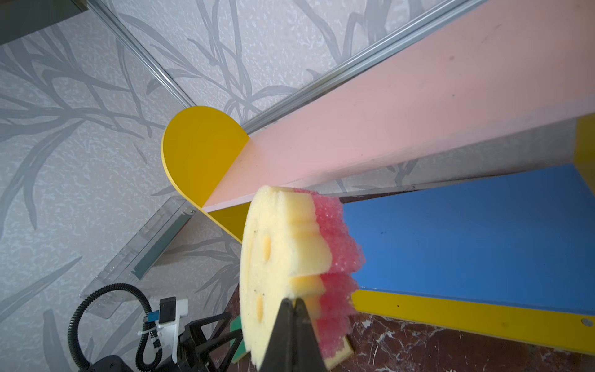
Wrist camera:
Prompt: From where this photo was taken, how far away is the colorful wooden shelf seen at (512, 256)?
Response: 28.5 centimetres

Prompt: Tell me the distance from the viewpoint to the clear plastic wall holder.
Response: 67.6 centimetres

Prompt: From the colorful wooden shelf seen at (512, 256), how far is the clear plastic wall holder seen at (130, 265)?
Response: 91.8 centimetres

